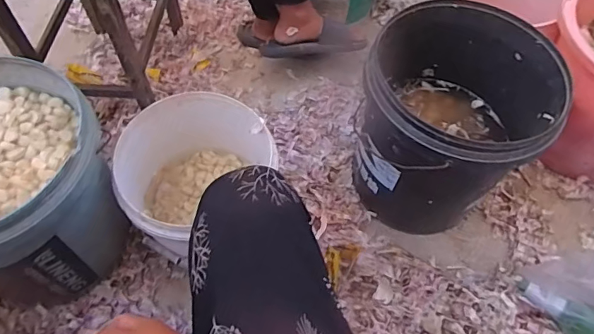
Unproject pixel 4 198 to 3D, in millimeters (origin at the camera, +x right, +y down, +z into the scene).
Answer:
(-418, 44, 650)

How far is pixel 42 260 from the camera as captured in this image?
2.258 feet

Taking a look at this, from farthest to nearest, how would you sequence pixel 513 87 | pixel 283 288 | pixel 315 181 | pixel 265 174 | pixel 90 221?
1. pixel 315 181
2. pixel 513 87
3. pixel 90 221
4. pixel 265 174
5. pixel 283 288

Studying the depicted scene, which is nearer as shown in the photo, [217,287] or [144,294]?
[217,287]

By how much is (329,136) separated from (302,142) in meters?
0.06

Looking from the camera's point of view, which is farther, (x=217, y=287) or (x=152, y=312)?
(x=152, y=312)

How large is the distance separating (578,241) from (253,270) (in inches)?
31.21

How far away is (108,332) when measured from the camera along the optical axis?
43.4 centimetres

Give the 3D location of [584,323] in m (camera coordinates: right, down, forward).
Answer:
(0.496, 0.268, 0.832)

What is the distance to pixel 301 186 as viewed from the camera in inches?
37.95

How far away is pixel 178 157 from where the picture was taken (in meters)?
0.91

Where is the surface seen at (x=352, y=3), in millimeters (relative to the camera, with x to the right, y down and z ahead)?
(140, -421, 1173)

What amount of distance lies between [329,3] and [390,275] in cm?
67.0

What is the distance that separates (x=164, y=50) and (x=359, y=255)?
71.2 centimetres

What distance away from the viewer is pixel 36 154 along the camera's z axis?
67.6 centimetres

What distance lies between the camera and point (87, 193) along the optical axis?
2.228 feet

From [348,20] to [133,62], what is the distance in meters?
0.58

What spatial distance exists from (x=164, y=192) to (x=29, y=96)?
288mm

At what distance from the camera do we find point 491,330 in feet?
2.65

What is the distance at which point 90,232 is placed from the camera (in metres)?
0.76

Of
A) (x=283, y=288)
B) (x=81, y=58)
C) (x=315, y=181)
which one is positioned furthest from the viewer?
(x=81, y=58)

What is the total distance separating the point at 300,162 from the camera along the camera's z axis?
1.01 meters

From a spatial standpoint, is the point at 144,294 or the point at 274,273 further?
the point at 144,294
